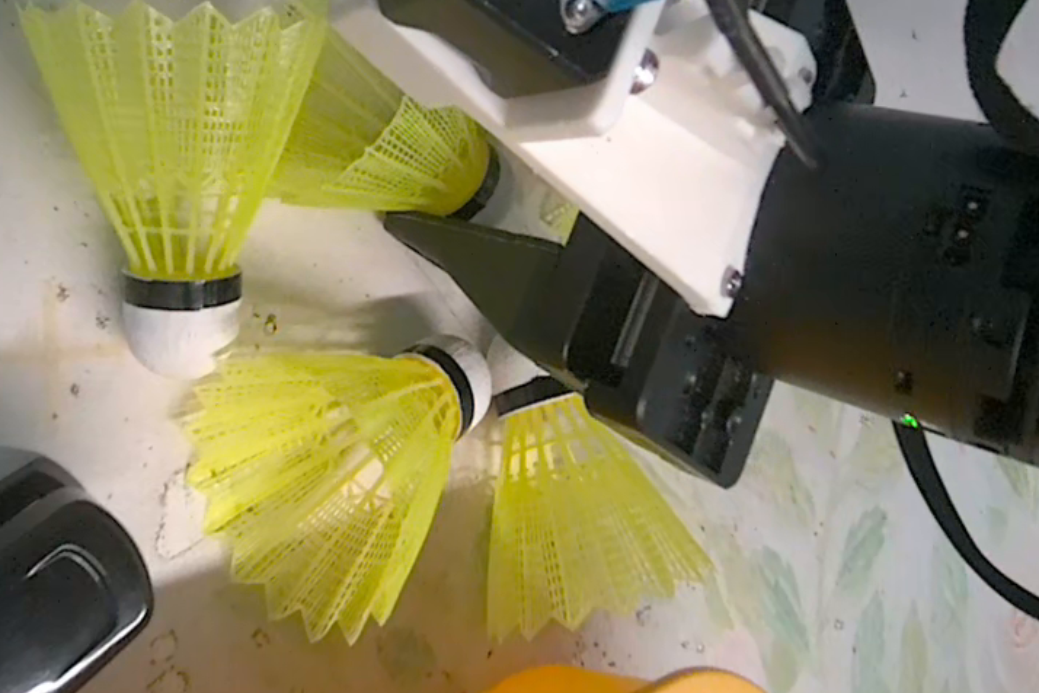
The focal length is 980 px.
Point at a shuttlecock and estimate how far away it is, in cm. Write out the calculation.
Location: (172, 96)
Edges: (175, 20), (177, 375)
Apparent size = sqrt((177 - 175)^2 + (375 - 20)^2) = 355 px
Real size: about 7.3 cm
Distance = focal length * real size / apparent size = 980 * 7.3 / 355 = 20.2 cm
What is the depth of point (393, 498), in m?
0.225
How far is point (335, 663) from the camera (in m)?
0.254
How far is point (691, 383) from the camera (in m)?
0.181
